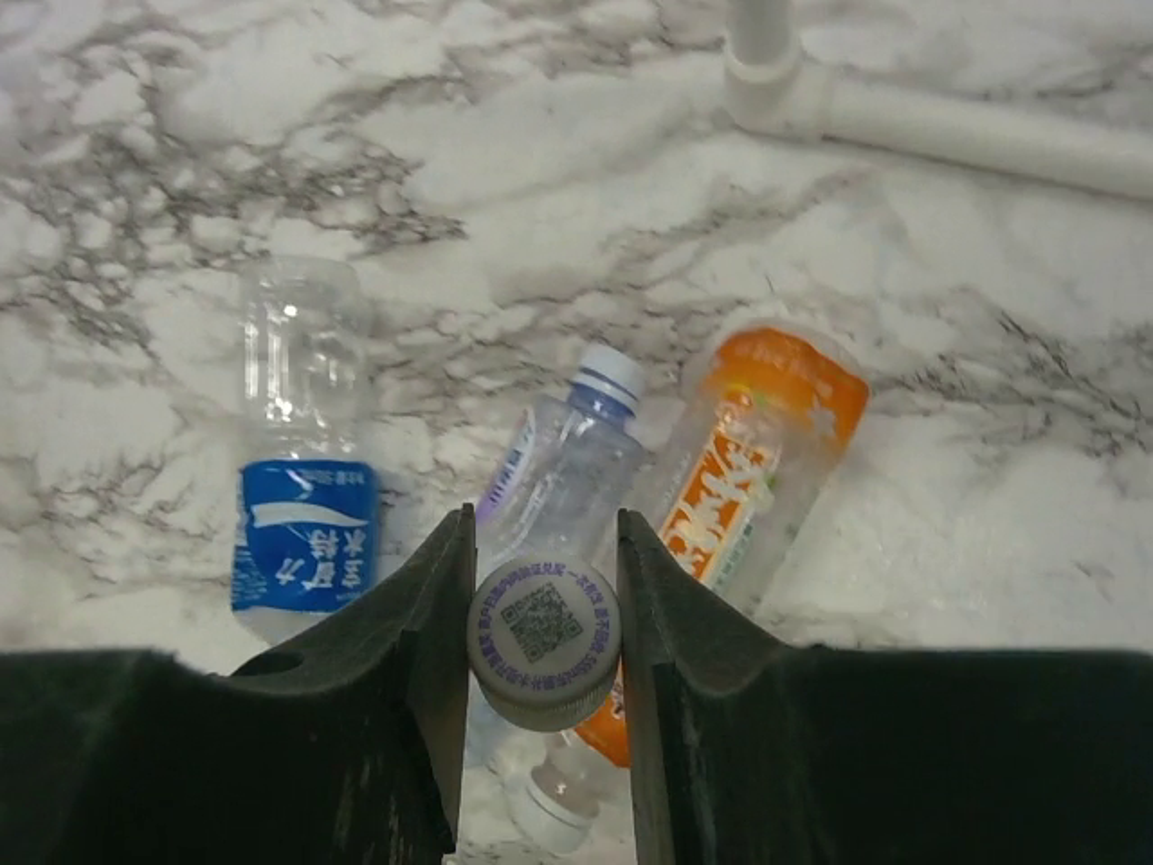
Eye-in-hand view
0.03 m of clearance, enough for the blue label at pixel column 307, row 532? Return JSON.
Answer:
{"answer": false}
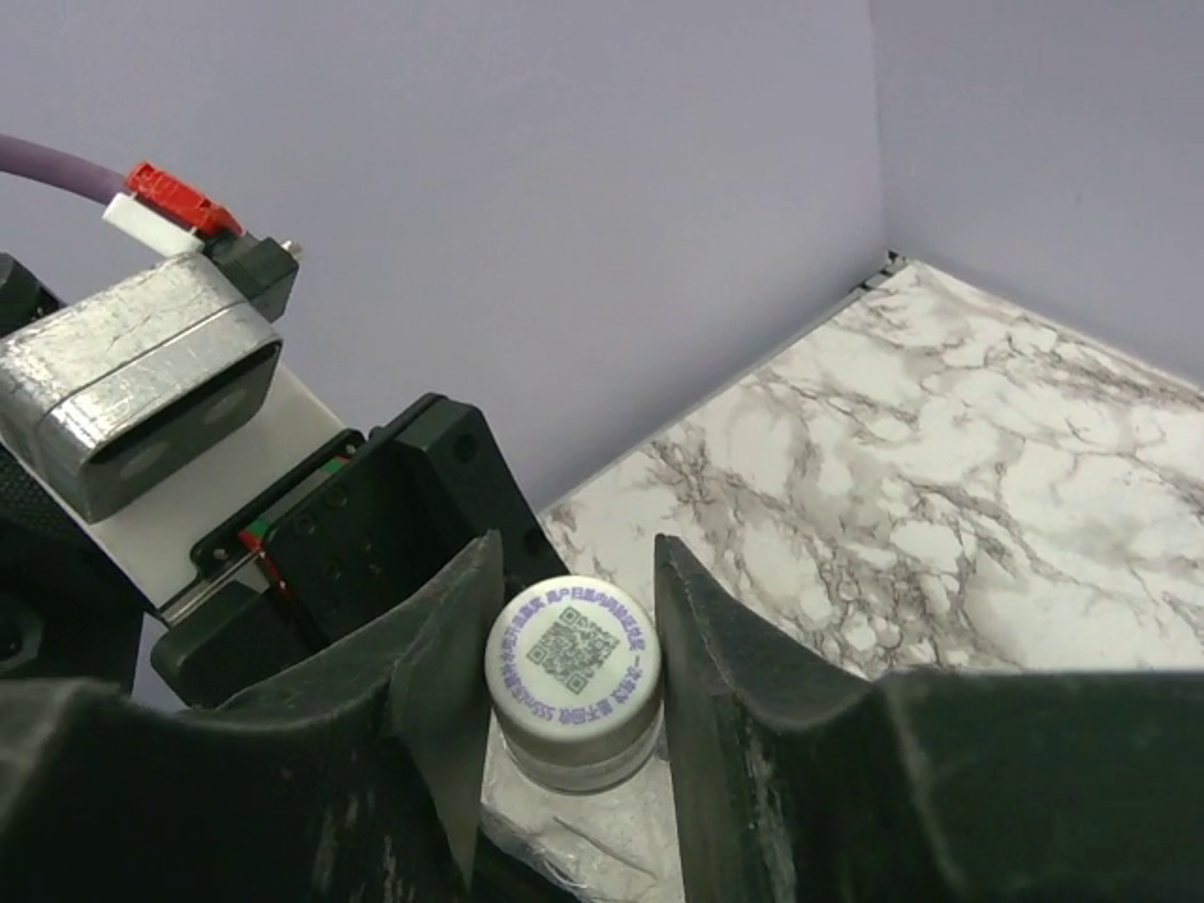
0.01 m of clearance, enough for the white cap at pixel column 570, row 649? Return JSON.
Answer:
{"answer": false}
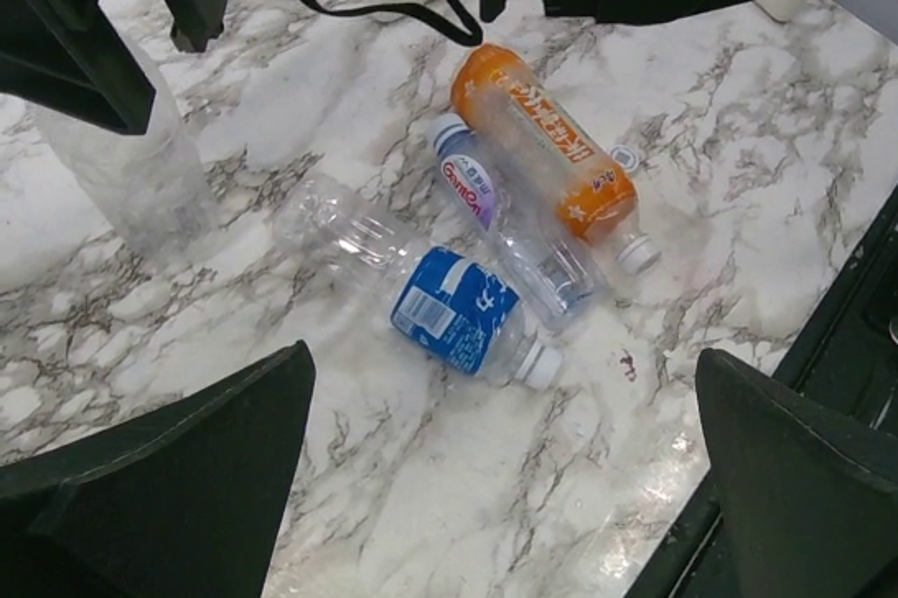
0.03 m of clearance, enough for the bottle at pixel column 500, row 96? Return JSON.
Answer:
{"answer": false}
